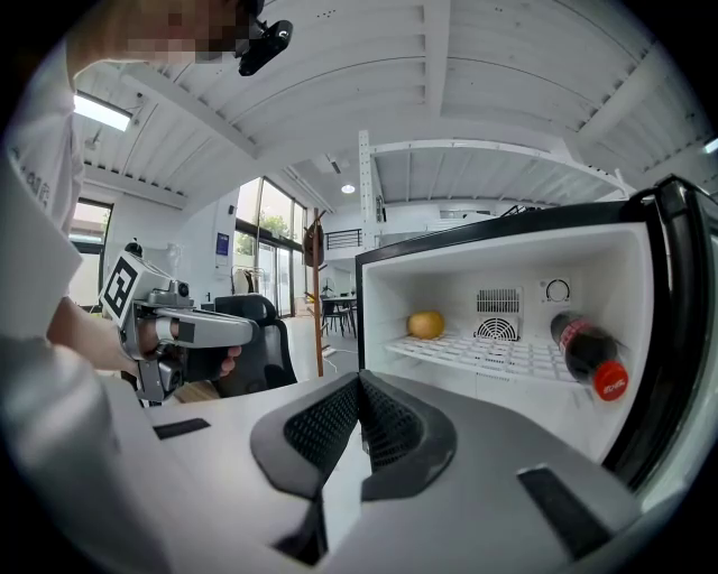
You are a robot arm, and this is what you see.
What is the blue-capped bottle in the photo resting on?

The bottle's cap is red, not blue, and it is resting on a white rack.

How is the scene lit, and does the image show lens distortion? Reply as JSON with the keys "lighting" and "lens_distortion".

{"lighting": "bright, with daylight from windows and ceiling lights", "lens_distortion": true}

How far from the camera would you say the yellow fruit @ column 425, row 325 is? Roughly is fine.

32cm

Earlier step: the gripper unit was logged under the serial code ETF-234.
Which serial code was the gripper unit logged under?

The gripper unit was logged under serial code ETF-234.

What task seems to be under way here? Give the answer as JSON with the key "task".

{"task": "using a gripper to put items into or take items out of a small open fridge"}

